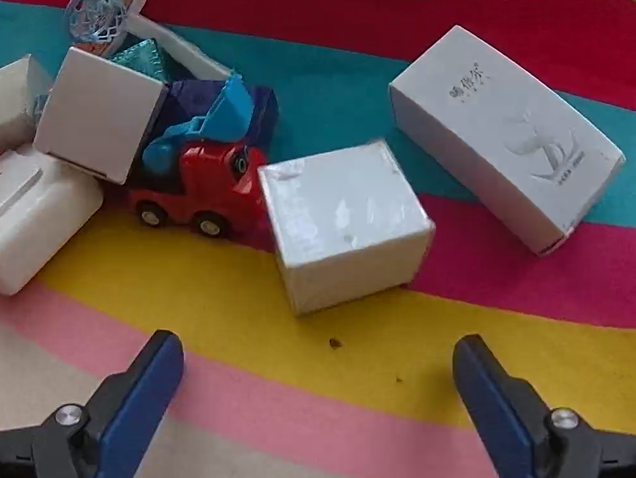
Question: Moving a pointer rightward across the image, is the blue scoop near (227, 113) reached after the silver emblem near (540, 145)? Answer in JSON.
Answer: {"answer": "no"}

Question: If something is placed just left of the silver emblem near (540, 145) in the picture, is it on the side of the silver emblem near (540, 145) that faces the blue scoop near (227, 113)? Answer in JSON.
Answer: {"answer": "yes"}

